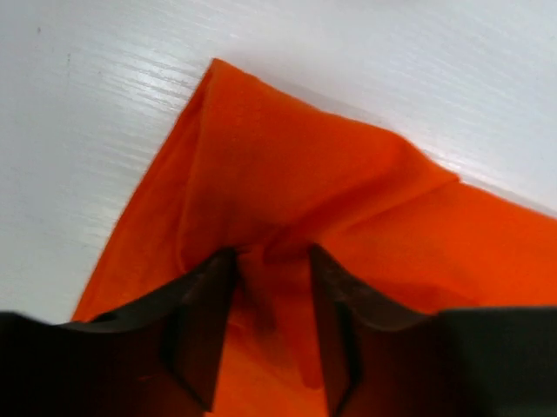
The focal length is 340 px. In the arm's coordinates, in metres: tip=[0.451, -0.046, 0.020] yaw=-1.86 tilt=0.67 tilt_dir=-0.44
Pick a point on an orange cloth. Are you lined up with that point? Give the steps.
Orange cloth: at (258, 173)
Going straight down, the gripper lands at: (267, 250)
Gap right in the picture ≈ -0.004 m
Gap up in the picture ≈ 0.035 m
Picture right, in the arm's axes = (cos(yaw), sin(yaw)) = (cos(-1.86), sin(-1.86)) = (-0.285, -0.958)
Picture up, in the arm's axes = (-sin(yaw), cos(yaw)) = (0.958, -0.285)
Move = gap right × picture right + gap up × picture up = -0.004 × (-0.285, -0.958) + 0.035 × (0.958, -0.285) = (0.035, -0.006) m
Goal = tip + move = (0.451, -0.046) + (0.035, -0.006) = (0.486, -0.052) m
Length of the move = √(0.035² + (-0.006)²) = 0.036 m
Lined up (within 0.02 m)? 0.036 ≥ 0.02, so no
